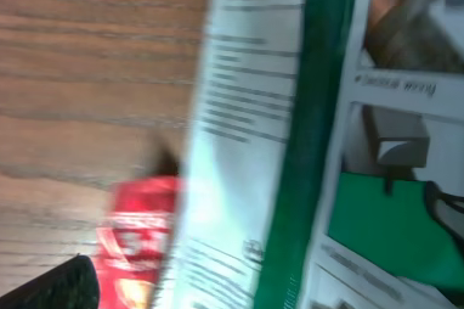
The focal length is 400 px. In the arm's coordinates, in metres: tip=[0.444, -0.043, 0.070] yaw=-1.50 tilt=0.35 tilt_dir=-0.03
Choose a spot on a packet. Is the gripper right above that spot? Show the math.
Packet: at (389, 51)
Spot straight below the gripper: (281, 231)
Gap right in the image: about 0.037 m
Gap up in the image: about 0.064 m
Image right, in the arm's axes = (cos(yaw), sin(yaw)) = (cos(-1.50), sin(-1.50)) = (0.071, -0.997)
Image up, in the arm's axes = (-sin(yaw), cos(yaw)) = (0.997, 0.071)
Move = gap right * image right + gap up * image up = 0.037 * (0.071, -0.997) + 0.064 * (0.997, 0.071) = (0.066, -0.032) m
Target = tip + move = (0.444, -0.043) + (0.066, -0.032) = (0.510, -0.075) m
Length of the move = sqrt(0.066^2 + (-0.032)^2) = 0.073 m
Lined up (within 0.02 m)? 0.073 >= 0.02, so no
